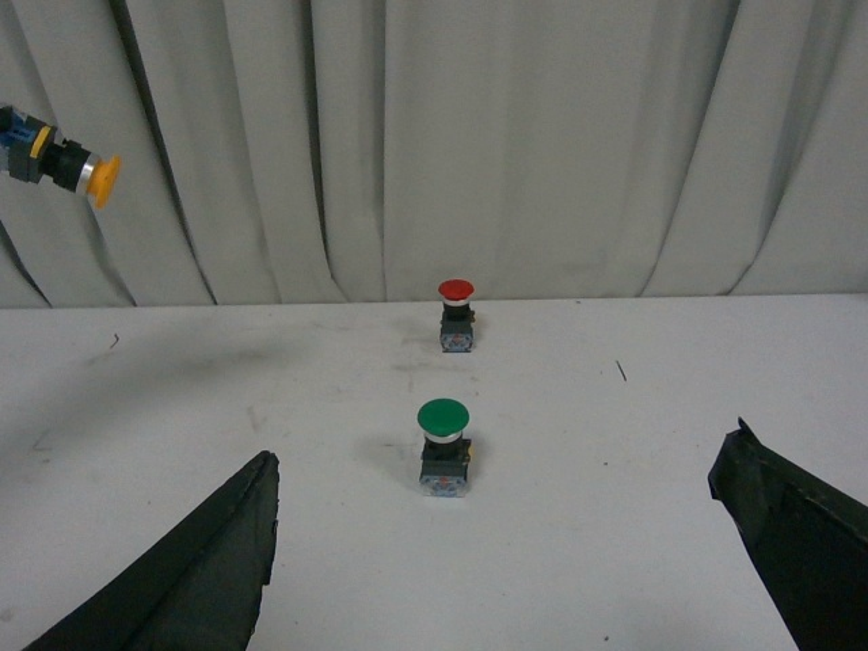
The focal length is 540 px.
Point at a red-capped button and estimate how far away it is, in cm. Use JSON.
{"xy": [453, 290], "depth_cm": 57.6}
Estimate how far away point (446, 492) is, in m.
0.43
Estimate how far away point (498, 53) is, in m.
0.53
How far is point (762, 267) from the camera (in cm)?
68.0
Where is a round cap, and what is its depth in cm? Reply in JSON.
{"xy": [103, 175], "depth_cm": 34.7}
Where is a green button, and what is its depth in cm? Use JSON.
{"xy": [444, 417], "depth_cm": 41.1}
